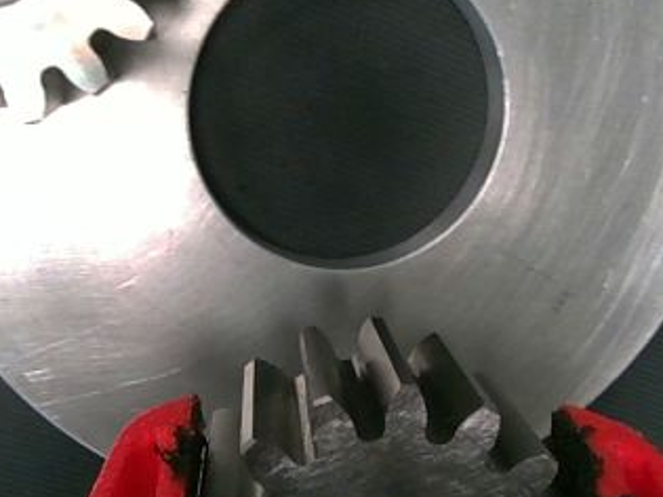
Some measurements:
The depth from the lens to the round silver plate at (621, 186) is 14 centimeters.
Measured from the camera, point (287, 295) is 13 centimeters away.
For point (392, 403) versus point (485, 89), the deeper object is point (485, 89).
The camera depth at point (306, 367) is 10 centimeters.
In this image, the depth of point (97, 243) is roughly 12 centimeters.
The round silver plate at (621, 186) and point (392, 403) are 8 centimeters apart.
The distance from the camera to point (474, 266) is 14 centimeters.
